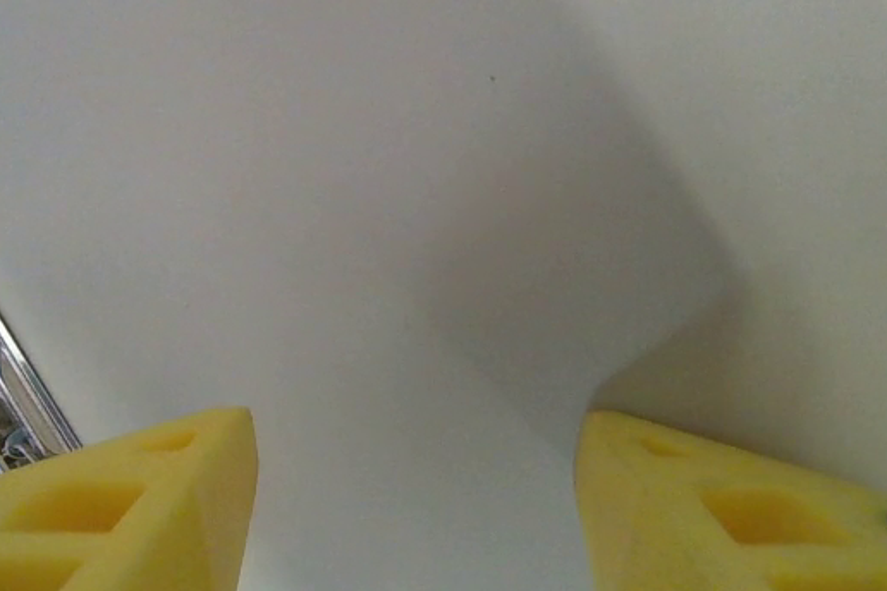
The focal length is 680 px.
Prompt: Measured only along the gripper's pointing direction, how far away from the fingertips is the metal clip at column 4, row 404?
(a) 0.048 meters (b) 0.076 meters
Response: (b) 0.076 meters

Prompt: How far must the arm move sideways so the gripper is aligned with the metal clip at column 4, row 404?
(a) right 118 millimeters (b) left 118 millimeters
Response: (b) left 118 millimeters

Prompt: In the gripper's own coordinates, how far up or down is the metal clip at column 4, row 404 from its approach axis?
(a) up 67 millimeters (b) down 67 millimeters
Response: (b) down 67 millimeters

